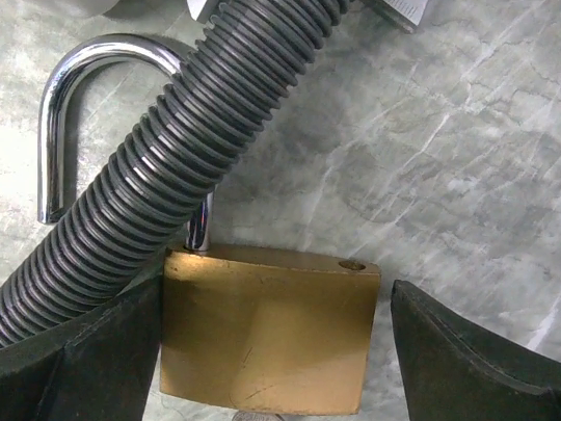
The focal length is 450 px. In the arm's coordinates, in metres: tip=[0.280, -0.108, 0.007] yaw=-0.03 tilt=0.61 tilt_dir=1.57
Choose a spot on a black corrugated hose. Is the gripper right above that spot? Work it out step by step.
Black corrugated hose: at (180, 157)
Spot straight below the gripper: (277, 284)
Offset right in the picture ~ -0.020 m
Offset up in the picture ~ 0.045 m
Picture right, in the arm's axes = (cos(yaw), sin(yaw)) = (cos(-0.03), sin(-0.03)) = (1.000, -0.030)
Picture up, in the arm's axes = (-sin(yaw), cos(yaw)) = (0.030, 1.000)
Move = offset right * picture right + offset up * picture up = -0.020 * (1.000, -0.030) + 0.045 * (0.030, 1.000) = (-0.019, 0.046) m
Goal = tip + move = (0.280, -0.108) + (-0.019, 0.046) = (0.261, -0.062) m
Length of the move = sqrt((-0.019)**2 + 0.046**2) = 0.050 m
Lined up (within 0.02 m)? 0.050 >= 0.02, so no
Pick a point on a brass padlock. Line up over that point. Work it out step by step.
Brass padlock: at (267, 329)
Spot straight below the gripper: (277, 284)
Offset right in the picture ~ -0.002 m
Offset up in the picture ~ -0.008 m
Picture right, in the arm's axes = (cos(yaw), sin(yaw)) = (cos(-0.03), sin(-0.03)) = (1.000, -0.030)
Picture up, in the arm's axes = (-sin(yaw), cos(yaw)) = (0.030, 1.000)
Move = offset right * picture right + offset up * picture up = -0.002 * (1.000, -0.030) + (-0.008) * (0.030, 1.000) = (-0.002, -0.008) m
Goal = tip + move = (0.280, -0.108) + (-0.002, -0.008) = (0.278, -0.116) m
Length of the move = sqrt((-0.002)**2 + (-0.008)**2) = 0.008 m
Lined up already (within 0.02 m)? 0.008 < 0.02, so yes
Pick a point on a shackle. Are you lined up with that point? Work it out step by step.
Shackle: at (54, 107)
Spot straight below the gripper: (277, 284)
Offset right in the picture ~ -0.067 m
Offset up in the picture ~ 0.057 m
Picture right, in the arm's axes = (cos(yaw), sin(yaw)) = (cos(-0.03), sin(-0.03)) = (1.000, -0.030)
Picture up, in the arm's axes = (-sin(yaw), cos(yaw)) = (0.030, 1.000)
Move = offset right * picture right + offset up * picture up = -0.067 * (1.000, -0.030) + 0.057 * (0.030, 1.000) = (-0.065, 0.059) m
Goal = tip + move = (0.280, -0.108) + (-0.065, 0.059) = (0.215, -0.049) m
Length of the move = sqrt((-0.065)**2 + 0.059**2) = 0.088 m
Lined up (within 0.02 m)? 0.088 >= 0.02, so no
